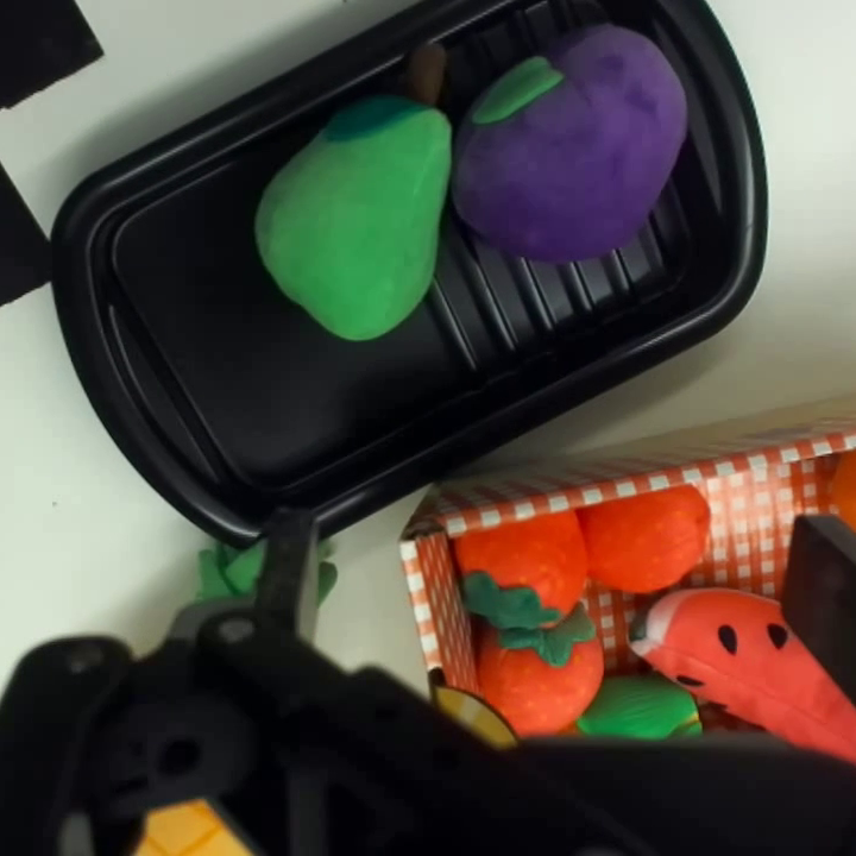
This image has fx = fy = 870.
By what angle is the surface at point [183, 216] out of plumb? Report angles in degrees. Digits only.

86

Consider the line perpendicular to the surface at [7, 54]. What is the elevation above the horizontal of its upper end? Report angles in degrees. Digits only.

89

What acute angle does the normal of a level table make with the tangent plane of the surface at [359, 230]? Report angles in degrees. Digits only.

75

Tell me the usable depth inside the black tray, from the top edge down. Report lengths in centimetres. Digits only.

3.1

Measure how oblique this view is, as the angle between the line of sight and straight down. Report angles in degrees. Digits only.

18

